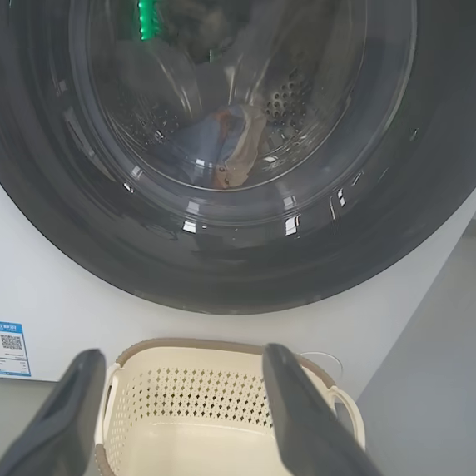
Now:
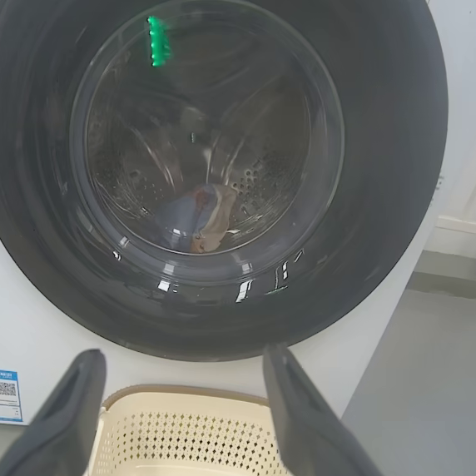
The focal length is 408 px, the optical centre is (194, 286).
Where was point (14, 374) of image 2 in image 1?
[19, 327]
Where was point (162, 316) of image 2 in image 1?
[182, 263]
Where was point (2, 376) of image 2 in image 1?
[6, 329]
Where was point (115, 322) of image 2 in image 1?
[129, 270]
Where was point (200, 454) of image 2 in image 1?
[222, 410]
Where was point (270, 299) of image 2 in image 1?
[309, 242]
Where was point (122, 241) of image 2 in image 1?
[135, 172]
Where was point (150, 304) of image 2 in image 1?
[169, 248]
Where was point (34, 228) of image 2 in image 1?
[30, 158]
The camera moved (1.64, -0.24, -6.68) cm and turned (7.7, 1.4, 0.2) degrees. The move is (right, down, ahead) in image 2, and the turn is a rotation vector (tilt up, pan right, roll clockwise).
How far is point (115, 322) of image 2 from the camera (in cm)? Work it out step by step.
Match in image 1: (129, 270)
Lens distortion: small
Without the rotation = (129, 270) rotated by (-7.7, -1.4, -0.2) degrees = (118, 325)
Parallax in x = 118 - 115 = 3 px, too small to triangulate
Depth by eye ~ 49.0 cm
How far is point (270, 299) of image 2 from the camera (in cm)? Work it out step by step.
Match in image 1: (309, 242)
Lens distortion: small
Without the rotation = (309, 242) rotated by (-7.7, -1.4, -0.2) degrees = (298, 297)
Parallax in x = 298 - 270 = 28 px
Pixels from centre = 298 - 194 = 104 px
Depth = (focal length * move right - pixels from centre * move ahead) / parallax = (408 * 1.64 - 104 * (-6.68)) / 28 = (669.12 - (-694.72)) / 28 = 1363.84 / 28 = 48.7 cm
